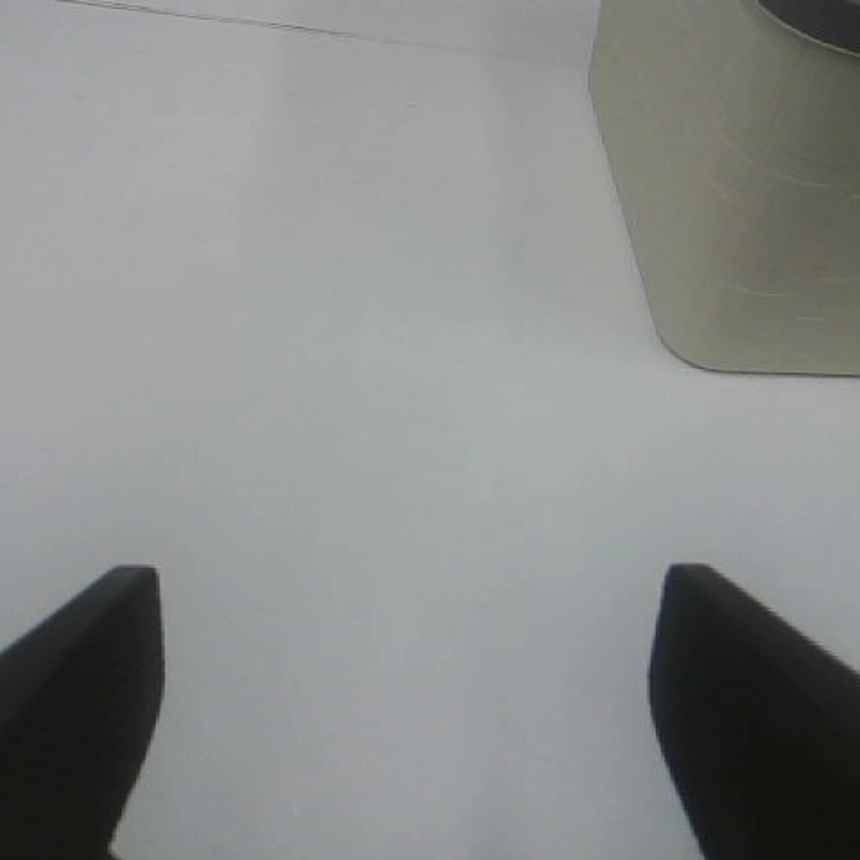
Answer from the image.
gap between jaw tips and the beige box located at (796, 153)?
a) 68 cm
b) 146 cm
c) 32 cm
c)
